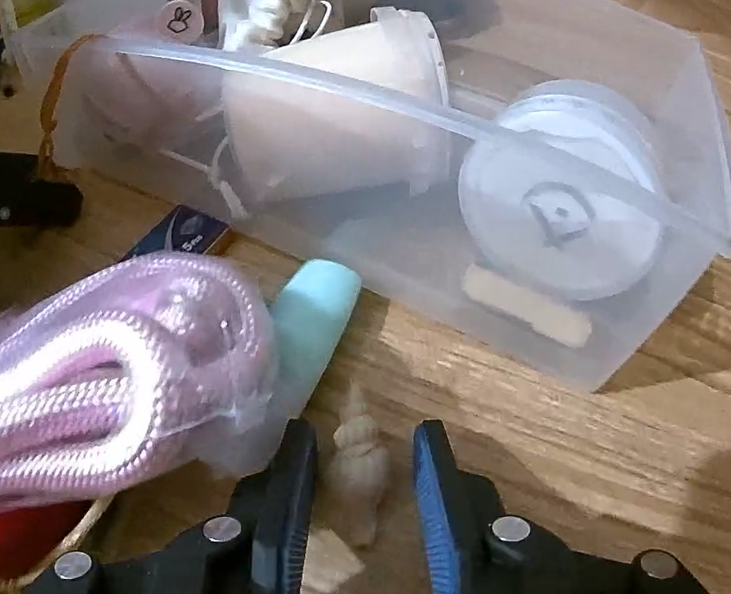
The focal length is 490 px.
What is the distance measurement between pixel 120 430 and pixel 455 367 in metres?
0.098

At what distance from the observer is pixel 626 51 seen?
0.188 metres

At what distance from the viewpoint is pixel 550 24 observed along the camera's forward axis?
0.652 feet

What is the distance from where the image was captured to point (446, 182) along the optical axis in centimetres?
11.0

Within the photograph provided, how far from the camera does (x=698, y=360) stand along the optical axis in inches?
5.78

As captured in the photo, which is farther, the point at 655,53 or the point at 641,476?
the point at 655,53

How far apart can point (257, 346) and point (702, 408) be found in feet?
0.471

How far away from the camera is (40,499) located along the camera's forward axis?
0.078m

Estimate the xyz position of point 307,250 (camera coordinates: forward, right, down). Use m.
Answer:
(0.163, -0.019, -0.016)

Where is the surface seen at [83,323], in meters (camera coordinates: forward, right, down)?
(0.089, -0.058, 0.005)

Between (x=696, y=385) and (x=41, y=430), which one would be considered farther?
(x=696, y=385)

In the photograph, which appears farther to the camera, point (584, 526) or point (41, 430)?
point (584, 526)

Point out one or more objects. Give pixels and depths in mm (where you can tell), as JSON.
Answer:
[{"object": "bagged pink rope", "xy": [81, 382]}, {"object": "teal-capped tube", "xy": [317, 318], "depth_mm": 140}, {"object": "pale seashell", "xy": [360, 475], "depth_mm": 122}]

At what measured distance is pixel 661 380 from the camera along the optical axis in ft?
0.467

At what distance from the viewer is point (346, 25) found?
0.836ft

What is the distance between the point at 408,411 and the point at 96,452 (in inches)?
3.33

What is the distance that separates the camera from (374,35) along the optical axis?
0.463 feet

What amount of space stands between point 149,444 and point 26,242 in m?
0.156
